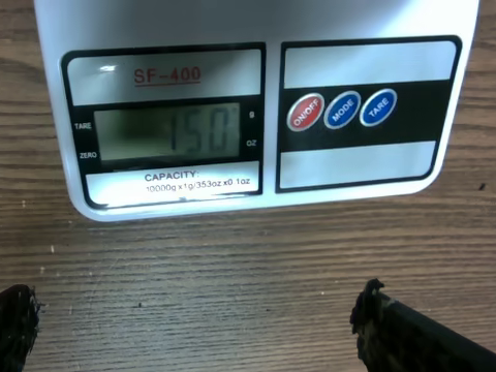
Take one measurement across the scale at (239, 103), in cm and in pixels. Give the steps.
Real size ≈ 15.2 cm
Opposite edges: (53, 110), (455, 110)
Size in the image = 455 − 53 = 402 px
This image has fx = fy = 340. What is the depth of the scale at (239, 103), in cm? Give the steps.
Distance = focal length × real size / size in the image = 340 × 15.2 / 402 = 12.9 cm
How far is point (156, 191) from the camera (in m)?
0.129
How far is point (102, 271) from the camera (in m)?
0.151
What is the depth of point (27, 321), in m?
0.092
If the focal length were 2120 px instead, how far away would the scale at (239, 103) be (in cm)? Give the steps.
Distance = focal length × real size / size in the image = 2120 × 15.2 / 402 = 80.2 cm
